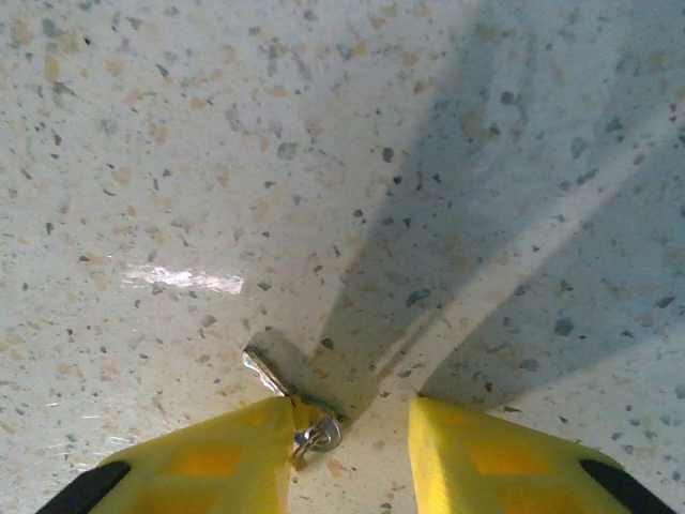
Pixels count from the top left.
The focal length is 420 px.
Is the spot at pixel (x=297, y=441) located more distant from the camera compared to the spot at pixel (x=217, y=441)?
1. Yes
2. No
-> 1. Yes
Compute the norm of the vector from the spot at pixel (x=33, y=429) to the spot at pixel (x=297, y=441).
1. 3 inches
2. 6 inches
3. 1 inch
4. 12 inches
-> 1. 3 inches
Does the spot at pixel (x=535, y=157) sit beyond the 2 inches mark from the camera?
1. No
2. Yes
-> 2. Yes
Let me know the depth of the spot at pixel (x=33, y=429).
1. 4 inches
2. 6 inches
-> 1. 4 inches
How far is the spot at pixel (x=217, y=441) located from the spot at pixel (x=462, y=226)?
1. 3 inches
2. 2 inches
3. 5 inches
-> 2. 2 inches
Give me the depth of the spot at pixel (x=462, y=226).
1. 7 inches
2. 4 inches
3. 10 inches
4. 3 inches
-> 4. 3 inches
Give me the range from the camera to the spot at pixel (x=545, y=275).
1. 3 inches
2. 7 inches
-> 1. 3 inches
